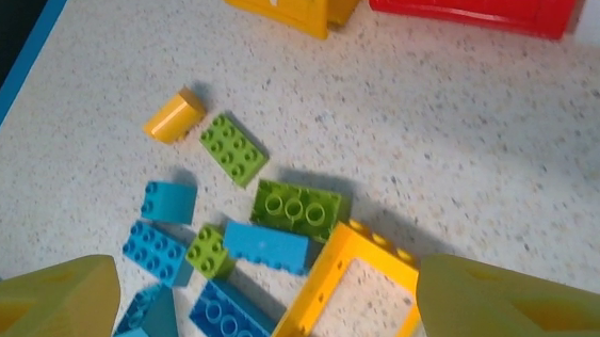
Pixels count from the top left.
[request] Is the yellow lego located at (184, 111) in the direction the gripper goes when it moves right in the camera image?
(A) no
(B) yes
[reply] (A) no
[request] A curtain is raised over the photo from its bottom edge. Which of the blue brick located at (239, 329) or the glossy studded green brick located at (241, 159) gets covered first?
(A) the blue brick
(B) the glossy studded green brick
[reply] (A) the blue brick
